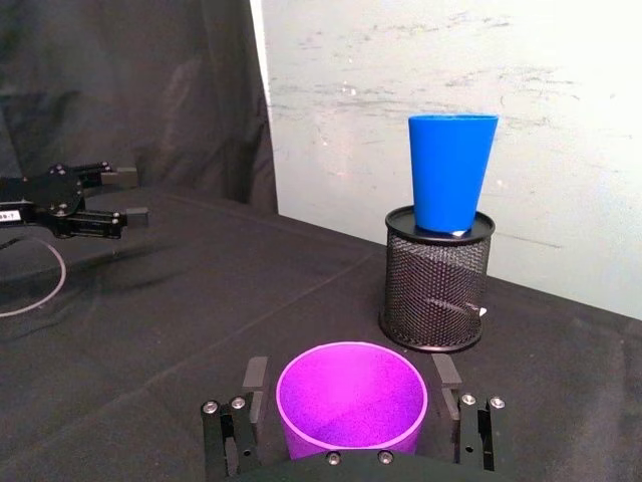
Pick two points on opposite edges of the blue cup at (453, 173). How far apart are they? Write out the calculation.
Actual size: about 5.0 cm
Edges: (412, 173), (484, 173)
Apparent size = 484 - 412 = 72 px
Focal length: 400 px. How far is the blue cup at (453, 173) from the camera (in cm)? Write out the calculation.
Depth = focal length * actual size / apparent size = 400 * 5.0 / 72 = 27.8 cm
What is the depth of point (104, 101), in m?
0.77
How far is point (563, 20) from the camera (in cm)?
53.7
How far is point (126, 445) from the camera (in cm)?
23.9
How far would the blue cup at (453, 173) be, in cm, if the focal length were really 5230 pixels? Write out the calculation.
Depth = focal length * actual size / apparent size = 5230 * 5.0 / 72 = 363.2 cm
